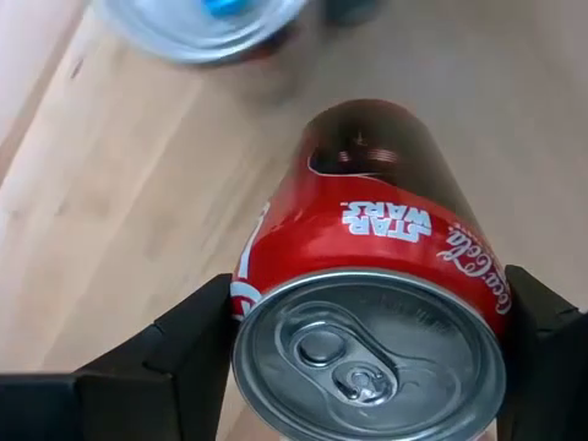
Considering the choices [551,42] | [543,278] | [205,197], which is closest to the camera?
[551,42]

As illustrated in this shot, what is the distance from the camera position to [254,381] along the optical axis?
0.084m

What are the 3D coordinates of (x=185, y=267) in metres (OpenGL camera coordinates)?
(-0.078, -0.034, -0.282)

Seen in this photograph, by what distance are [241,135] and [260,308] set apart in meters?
0.198

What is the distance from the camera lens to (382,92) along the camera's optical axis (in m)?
0.212

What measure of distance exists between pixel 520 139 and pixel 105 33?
0.838 feet

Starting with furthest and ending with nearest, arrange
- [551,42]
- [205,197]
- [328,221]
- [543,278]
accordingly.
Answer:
[205,197] → [543,278] → [551,42] → [328,221]

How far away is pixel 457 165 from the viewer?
21.8cm

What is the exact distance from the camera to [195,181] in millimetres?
268

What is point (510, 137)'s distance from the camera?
0.213m

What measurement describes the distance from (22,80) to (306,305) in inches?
11.09

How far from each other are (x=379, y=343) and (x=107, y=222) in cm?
25.0

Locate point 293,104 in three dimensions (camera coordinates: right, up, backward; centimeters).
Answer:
(0.0, 6.3, -21.6)

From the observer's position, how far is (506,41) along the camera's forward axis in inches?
8.02

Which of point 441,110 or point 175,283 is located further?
point 175,283

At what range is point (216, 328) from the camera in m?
0.077

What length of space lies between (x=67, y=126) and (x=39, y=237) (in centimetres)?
8.4

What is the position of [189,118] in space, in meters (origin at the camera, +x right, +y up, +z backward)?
(-0.069, 0.067, -0.259)

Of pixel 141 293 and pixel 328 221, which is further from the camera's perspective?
pixel 141 293

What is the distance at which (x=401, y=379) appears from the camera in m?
0.080

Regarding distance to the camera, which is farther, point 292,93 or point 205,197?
point 205,197

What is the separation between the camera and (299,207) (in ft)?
0.267

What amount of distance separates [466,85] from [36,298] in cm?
32.5
